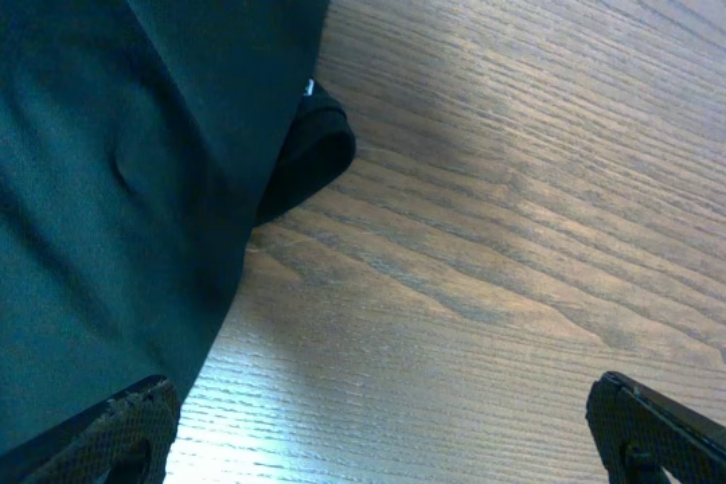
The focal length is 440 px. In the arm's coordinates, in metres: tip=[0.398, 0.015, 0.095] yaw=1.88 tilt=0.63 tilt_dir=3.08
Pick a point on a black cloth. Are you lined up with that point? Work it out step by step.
Black cloth: at (144, 139)
Spot straight below the gripper: (322, 345)
Offset right in the image ≈ -0.071 m
Offset up in the image ≈ 0.079 m
Image right, in the arm's axes = (cos(yaw), sin(yaw)) = (cos(1.88), sin(1.88)) = (-0.304, 0.953)
Image up, in the arm's axes = (-sin(yaw), cos(yaw)) = (-0.953, -0.304)
Move = offset right × image right + offset up × image up = -0.071 × (-0.304, 0.953) + 0.079 × (-0.953, -0.304) = (-0.054, -0.092) m
Target = tip + move = (0.398, 0.015) + (-0.054, -0.092) = (0.344, -0.077) m
Distance to move = √((-0.054)² + (-0.092)²) = 0.107 m
Lined up (within 0.02 m)? 0.107 ≥ 0.02, so no
